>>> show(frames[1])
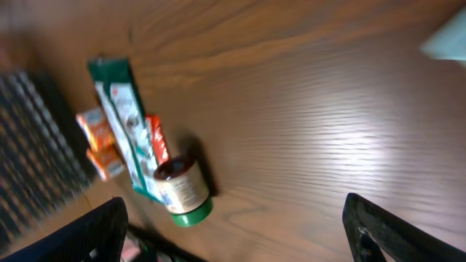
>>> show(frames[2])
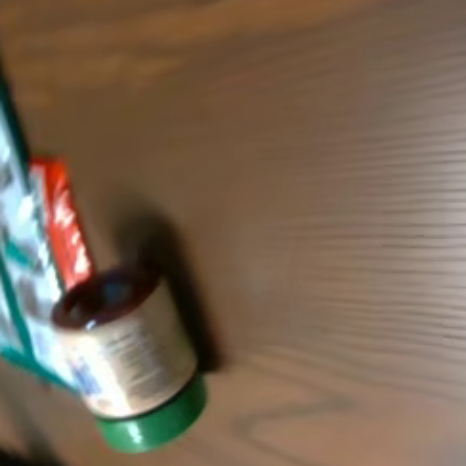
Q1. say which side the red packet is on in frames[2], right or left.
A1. left

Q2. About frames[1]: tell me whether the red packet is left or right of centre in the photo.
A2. left

